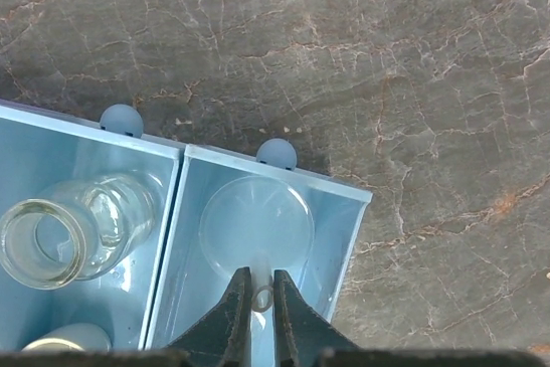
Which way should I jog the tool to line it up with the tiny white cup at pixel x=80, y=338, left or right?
left
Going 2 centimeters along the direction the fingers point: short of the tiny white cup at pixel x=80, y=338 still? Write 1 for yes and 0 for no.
0
